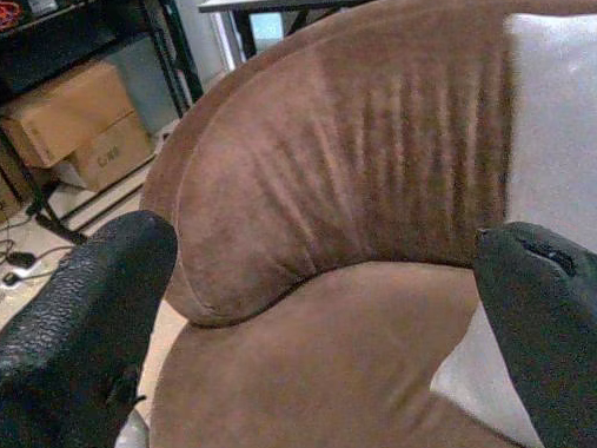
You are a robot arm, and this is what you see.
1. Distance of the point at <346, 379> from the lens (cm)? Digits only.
57.9
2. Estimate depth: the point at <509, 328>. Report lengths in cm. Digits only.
9.4
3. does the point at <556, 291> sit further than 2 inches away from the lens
Yes.
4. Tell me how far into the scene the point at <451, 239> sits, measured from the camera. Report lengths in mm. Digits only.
692
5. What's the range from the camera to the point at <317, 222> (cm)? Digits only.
71.7
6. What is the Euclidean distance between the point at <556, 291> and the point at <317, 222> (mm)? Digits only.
640
